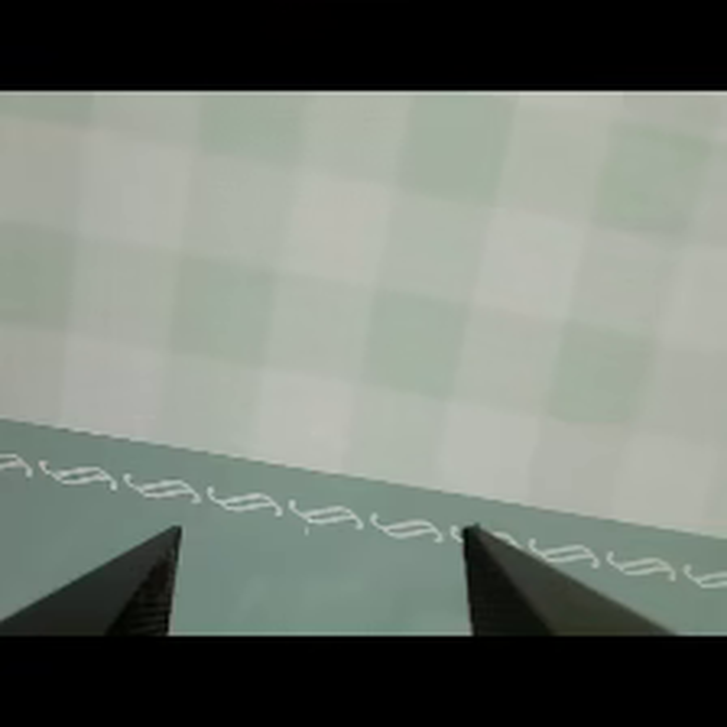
Find the depth of point (x=124, y=222). (Unit: meters) Just the number.
=> 0.299
the depth at point (x=199, y=491) in meters? Just the number.
=> 0.327
What's the distance to point (x=254, y=193) from the camera position in meters? Just the number.
=> 0.297
Let me know the depth of point (x=507, y=472). (Unit: meters) Just the number.
=> 0.327
What's the camera depth reading for point (x=436, y=293) in meters? Just the number.
=> 0.308
the camera and point (x=225, y=150) more than 0.2 m apart? (yes/no)
=> Yes.
More than 0.22 m between the camera and point (x=287, y=381)? (yes/no)
=> Yes.
